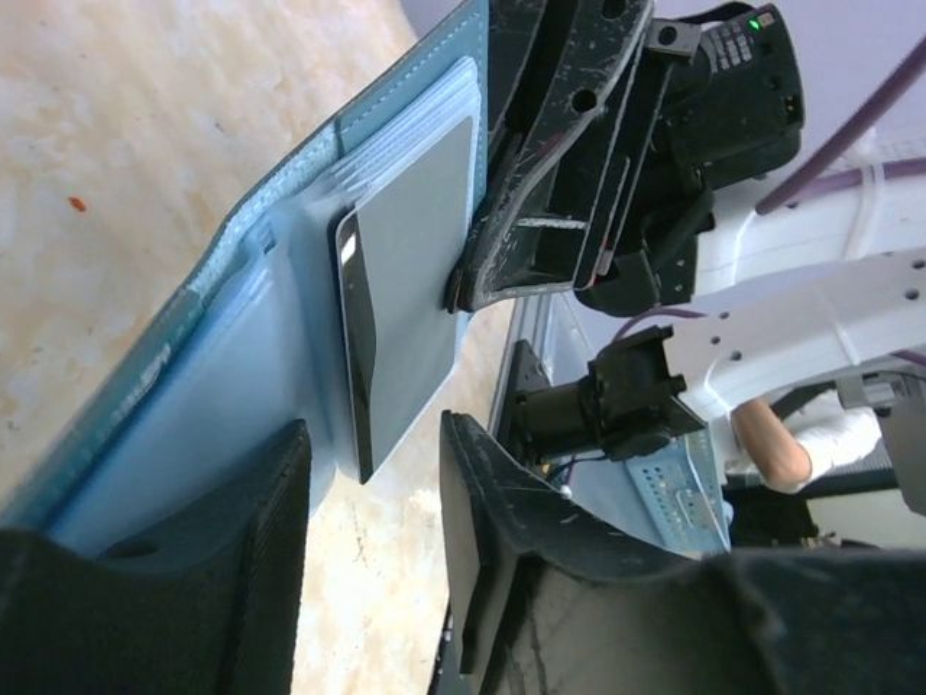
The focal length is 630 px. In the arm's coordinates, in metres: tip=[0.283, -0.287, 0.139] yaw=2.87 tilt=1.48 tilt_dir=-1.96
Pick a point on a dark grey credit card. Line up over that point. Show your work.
Dark grey credit card: pixel (411, 290)
Spot straight below the gripper: (363, 434)
Gap right in the picture ≈ -0.007 m (measured parallel to the ground, though from here the point appears right of the landing spot)
Gap up in the picture ≈ 0.030 m
Picture right, in the arm's axes = (cos(yaw), sin(yaw)) = (cos(2.87), sin(2.87)) = (-0.963, 0.268)
Picture up, in the arm's axes = (-sin(yaw), cos(yaw)) = (-0.268, -0.963)
Move = gap right × picture right + gap up × picture up = -0.007 × (-0.963, 0.268) + 0.030 × (-0.268, -0.963) = (-0.001, -0.031) m
New position = tip + move = (0.283, -0.287) + (-0.001, -0.031) = (0.282, -0.318) m
Length of the move = √((-0.001)² + (-0.031)²) = 0.031 m
Lined up already (within 0.02 m)? 0.031 ≥ 0.02, so no
